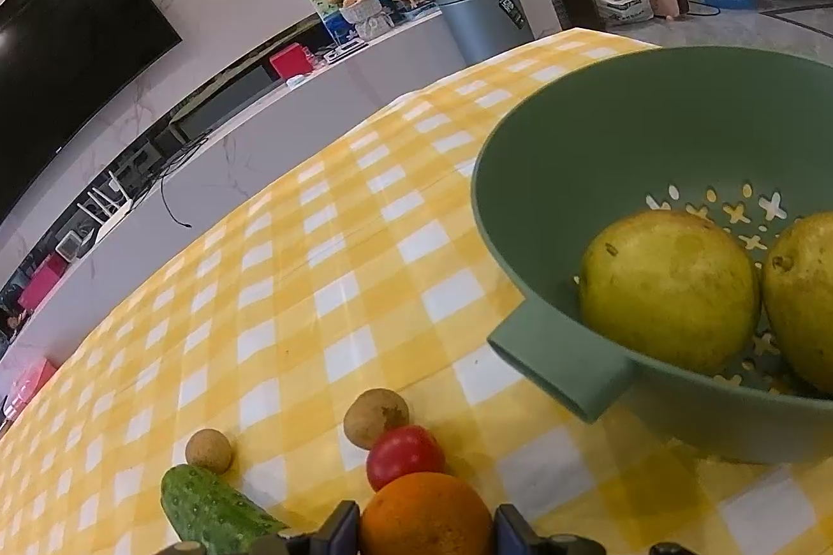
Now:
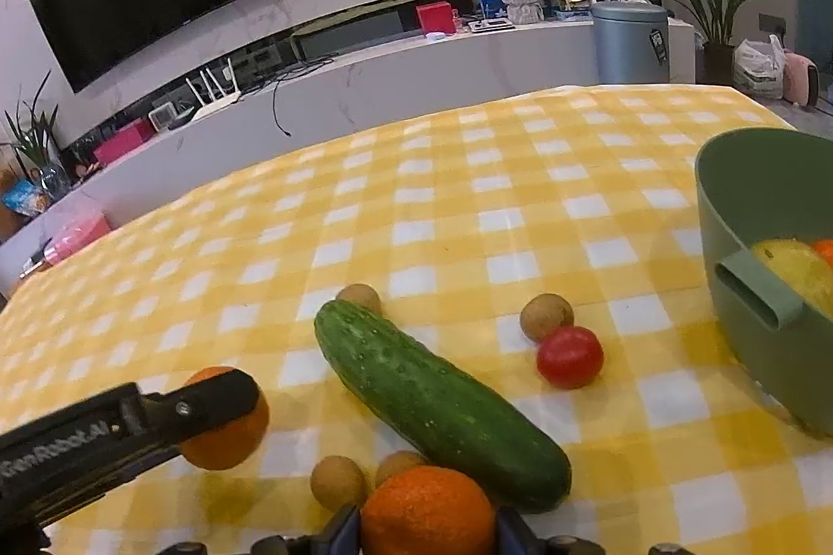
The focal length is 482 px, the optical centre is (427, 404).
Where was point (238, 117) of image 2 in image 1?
[136, 226]
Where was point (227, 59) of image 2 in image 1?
[108, 172]
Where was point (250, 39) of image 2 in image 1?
[124, 146]
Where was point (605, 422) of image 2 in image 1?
hidden
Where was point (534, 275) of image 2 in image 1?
[371, 356]
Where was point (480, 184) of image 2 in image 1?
[316, 256]
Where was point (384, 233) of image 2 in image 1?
[231, 350]
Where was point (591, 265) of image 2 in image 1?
[431, 320]
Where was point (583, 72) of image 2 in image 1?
[451, 64]
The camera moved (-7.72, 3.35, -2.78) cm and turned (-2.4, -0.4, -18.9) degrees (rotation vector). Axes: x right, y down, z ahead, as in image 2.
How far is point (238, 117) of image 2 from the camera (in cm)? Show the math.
Match in image 1: (136, 226)
Lens distortion: too large to triangulate
Estimated depth: about 136.9 cm
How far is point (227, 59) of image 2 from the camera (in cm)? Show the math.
Match in image 1: (108, 172)
Lens distortion: too large to triangulate
Estimated depth: about 136.3 cm
